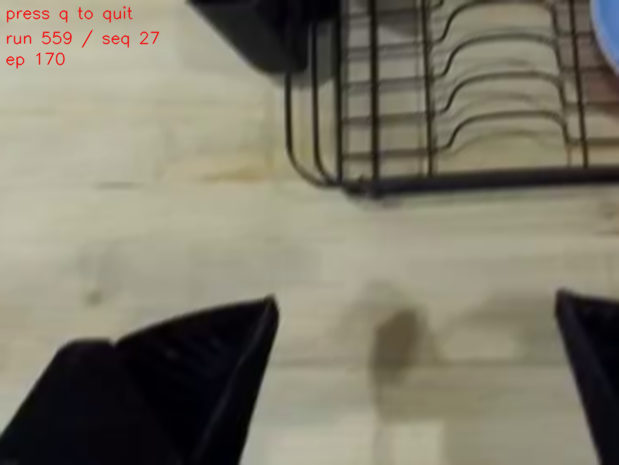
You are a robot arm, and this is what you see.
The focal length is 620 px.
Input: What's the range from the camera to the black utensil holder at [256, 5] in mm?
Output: 358
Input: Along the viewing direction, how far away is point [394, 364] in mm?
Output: 429
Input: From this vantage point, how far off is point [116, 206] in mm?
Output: 492
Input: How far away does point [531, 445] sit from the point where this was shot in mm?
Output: 399
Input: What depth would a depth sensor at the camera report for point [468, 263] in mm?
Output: 432
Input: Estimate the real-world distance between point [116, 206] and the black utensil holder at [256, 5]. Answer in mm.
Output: 206
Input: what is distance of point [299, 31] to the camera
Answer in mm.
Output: 423
